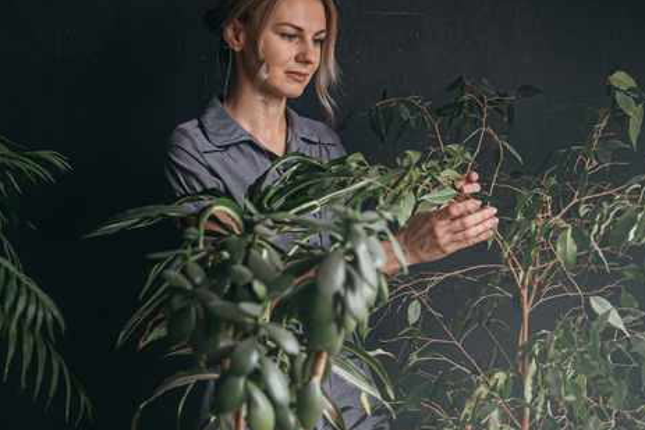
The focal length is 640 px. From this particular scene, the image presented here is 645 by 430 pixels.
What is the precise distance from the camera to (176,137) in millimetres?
1434

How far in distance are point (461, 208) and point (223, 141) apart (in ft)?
1.89

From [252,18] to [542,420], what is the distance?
1.10 m

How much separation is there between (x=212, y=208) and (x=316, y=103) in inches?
46.4

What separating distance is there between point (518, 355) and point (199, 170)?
77 cm

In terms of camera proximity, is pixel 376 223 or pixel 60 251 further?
pixel 60 251

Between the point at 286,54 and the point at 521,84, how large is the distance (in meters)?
0.70

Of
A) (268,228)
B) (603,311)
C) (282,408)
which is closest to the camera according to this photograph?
(282,408)

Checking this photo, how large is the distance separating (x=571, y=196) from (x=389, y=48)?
2.13 ft

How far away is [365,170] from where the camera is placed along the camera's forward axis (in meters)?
1.03

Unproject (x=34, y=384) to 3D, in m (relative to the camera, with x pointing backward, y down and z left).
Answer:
(-1.73, 0.48, 0.82)

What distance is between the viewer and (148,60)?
5.72 ft

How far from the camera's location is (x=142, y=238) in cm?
175

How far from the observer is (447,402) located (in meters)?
1.83

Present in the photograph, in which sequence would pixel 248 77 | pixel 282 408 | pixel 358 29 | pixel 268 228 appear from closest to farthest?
1. pixel 282 408
2. pixel 268 228
3. pixel 248 77
4. pixel 358 29

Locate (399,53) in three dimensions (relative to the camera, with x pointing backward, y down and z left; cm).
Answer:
(-181, -45, -21)

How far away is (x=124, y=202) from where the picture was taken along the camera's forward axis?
69.8 inches

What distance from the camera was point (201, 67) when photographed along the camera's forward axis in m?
1.76

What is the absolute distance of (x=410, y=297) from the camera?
1839 mm

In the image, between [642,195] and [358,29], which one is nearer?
[642,195]

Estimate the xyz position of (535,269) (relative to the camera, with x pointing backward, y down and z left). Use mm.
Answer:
(-1550, 129, -498)

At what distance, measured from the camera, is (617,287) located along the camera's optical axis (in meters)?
1.83

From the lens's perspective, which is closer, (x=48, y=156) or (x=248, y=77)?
(x=48, y=156)
